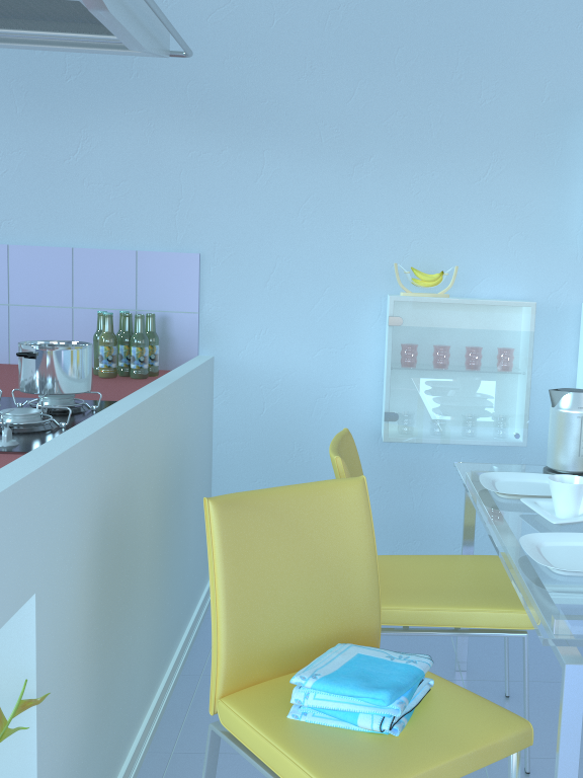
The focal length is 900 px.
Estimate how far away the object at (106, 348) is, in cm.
260.0
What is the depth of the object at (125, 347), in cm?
265.3
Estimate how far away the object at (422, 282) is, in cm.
279.5
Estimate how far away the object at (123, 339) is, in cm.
270.7
